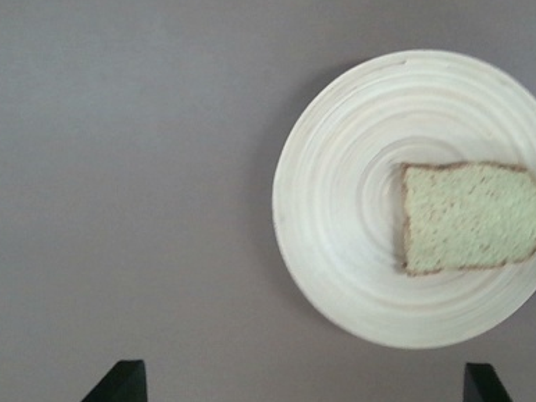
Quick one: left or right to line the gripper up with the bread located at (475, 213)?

right

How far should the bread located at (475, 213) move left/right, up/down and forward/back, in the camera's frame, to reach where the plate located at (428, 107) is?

49 millimetres left, then 107 millimetres up, then 4 millimetres back

